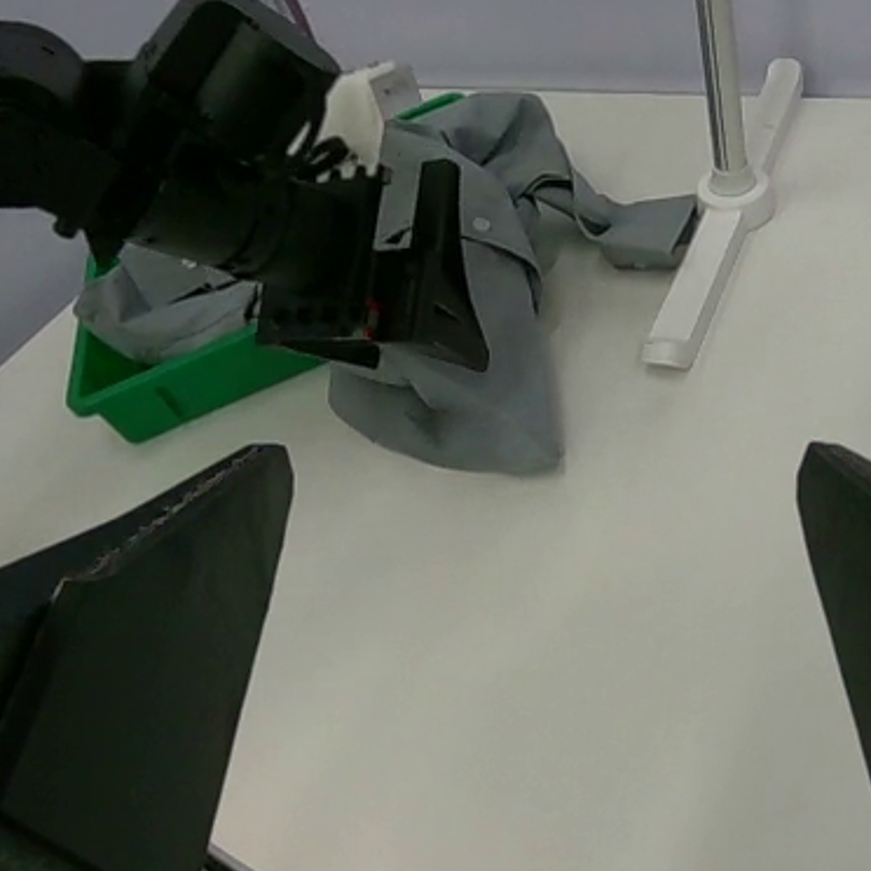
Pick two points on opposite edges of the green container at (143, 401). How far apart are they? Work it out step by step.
Actual size ≈ 14.7 cm
Edges: (69, 383), (272, 383)
Size in the image = 272 − 69 = 203 px
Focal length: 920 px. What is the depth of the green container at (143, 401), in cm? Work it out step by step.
Distance = focal length × actual size / size in the image = 920 × 14.7 / 203 = 66.6 cm
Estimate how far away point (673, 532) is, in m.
0.52
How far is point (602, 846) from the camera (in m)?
0.41
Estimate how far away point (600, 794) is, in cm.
43.1
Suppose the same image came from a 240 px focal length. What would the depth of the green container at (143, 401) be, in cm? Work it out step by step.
Distance = focal length × actual size / size in the image = 240 × 14.7 / 203 = 17.4 cm
